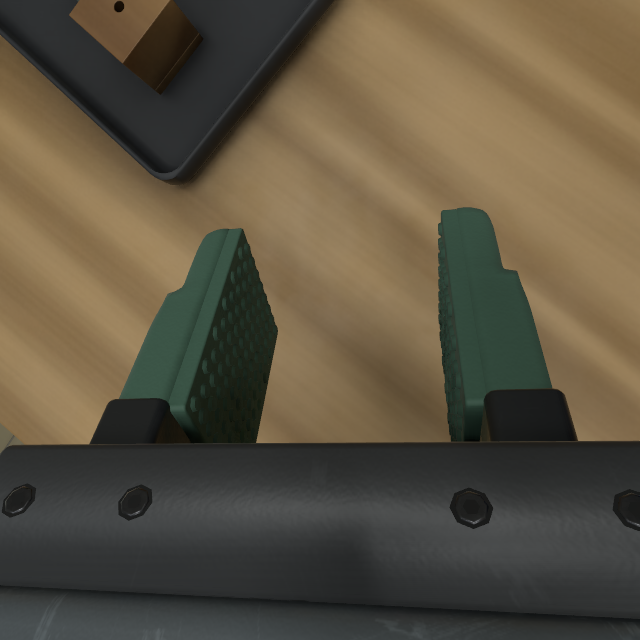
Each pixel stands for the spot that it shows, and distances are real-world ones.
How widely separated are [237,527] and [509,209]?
21.8 cm

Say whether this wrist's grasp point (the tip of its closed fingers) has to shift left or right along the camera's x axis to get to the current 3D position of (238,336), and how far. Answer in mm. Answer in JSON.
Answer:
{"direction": "left", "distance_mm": 26}

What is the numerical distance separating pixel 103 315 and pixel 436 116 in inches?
7.98

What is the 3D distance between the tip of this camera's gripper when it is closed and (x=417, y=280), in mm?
125

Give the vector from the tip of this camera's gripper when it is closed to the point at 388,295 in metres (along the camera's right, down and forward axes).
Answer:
(0.027, -0.001, 0.120)

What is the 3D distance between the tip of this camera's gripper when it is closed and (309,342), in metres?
0.130

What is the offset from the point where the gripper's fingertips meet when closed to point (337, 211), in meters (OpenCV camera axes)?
(0.001, -0.044, 0.123)

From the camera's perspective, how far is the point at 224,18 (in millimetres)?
256

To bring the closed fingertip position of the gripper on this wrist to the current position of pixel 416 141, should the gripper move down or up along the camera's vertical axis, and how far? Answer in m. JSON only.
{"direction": "up", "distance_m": 0.076}

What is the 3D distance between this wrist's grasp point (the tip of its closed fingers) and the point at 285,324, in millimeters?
133

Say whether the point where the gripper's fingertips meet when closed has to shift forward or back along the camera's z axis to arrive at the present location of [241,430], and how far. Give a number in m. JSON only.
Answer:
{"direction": "back", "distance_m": 0.018}

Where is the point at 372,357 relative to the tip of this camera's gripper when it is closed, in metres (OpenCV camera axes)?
(0.019, 0.030, 0.123)

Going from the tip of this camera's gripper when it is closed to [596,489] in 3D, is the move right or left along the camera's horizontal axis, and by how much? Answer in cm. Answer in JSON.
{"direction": "right", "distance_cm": 2.5}

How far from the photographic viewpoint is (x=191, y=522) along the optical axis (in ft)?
0.210

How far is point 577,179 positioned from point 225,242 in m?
0.189

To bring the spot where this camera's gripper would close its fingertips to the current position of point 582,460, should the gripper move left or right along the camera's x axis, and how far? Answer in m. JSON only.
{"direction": "right", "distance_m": 0.024}

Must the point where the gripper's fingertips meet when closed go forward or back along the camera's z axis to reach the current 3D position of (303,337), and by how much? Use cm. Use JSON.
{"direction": "forward", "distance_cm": 12.8}

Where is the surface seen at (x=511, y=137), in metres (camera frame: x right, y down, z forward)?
(0.090, -0.086, 0.238)

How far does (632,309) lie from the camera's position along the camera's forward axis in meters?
0.232

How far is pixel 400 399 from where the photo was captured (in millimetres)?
252
